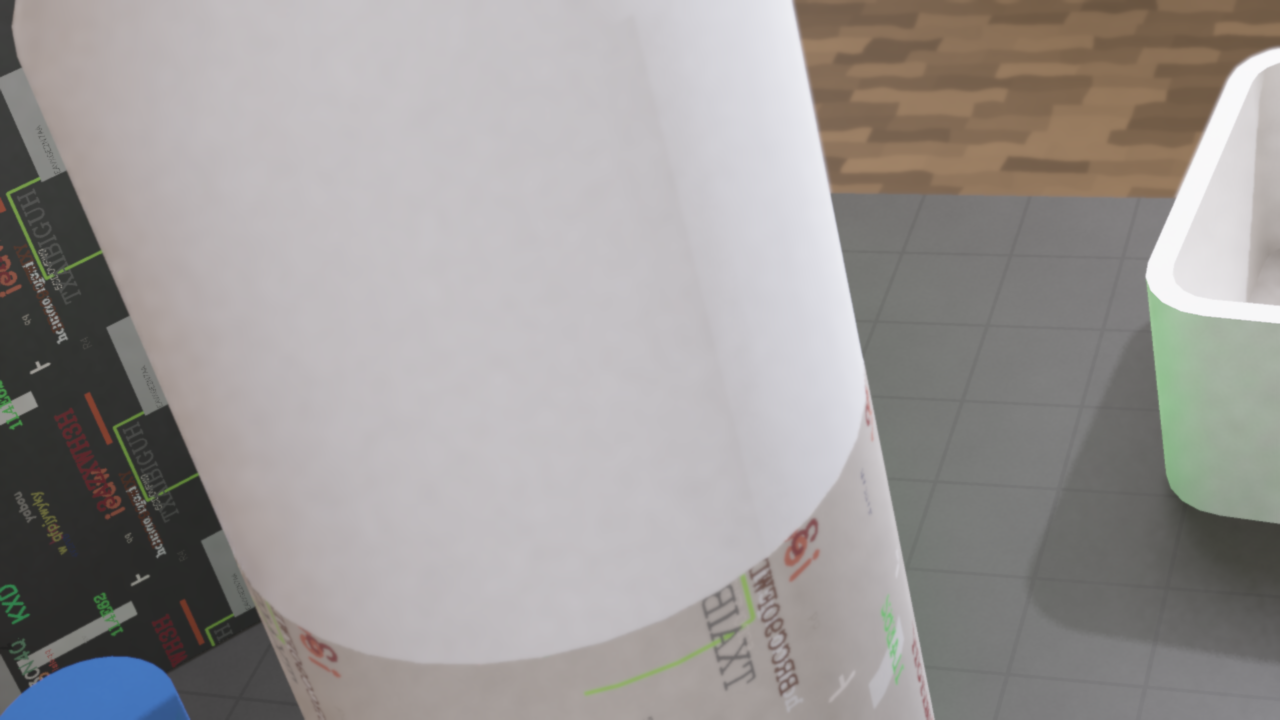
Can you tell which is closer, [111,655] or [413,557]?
[413,557]

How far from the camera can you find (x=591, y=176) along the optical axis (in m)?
0.250

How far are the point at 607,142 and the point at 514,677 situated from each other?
0.241 feet

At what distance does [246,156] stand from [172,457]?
27.1 centimetres

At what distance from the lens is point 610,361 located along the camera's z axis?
26.3cm

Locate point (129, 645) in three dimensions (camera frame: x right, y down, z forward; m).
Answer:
(-0.112, 0.063, 0.521)

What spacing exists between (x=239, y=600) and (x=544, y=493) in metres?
0.275

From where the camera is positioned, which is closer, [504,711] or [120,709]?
[504,711]

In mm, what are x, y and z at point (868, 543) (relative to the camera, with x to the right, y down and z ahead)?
(30, 24, 312)

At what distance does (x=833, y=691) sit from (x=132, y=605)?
9.72 inches

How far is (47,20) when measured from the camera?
25.6cm

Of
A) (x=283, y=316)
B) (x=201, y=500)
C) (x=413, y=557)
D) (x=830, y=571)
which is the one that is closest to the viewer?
(x=283, y=316)

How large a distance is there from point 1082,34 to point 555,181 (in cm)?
172.1

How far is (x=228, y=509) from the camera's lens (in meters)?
0.294

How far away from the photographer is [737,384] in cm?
27.6

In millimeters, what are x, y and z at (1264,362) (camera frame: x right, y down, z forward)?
(123, 0, 468)

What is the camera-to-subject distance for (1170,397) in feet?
1.603

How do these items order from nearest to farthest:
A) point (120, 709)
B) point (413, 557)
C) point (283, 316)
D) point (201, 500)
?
point (283, 316), point (413, 557), point (120, 709), point (201, 500)

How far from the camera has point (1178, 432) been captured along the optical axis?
0.492 m

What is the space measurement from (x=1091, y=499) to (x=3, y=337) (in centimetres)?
22.9

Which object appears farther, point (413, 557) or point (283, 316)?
point (413, 557)

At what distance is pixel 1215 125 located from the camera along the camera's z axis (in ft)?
1.690

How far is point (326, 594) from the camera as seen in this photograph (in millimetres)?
288
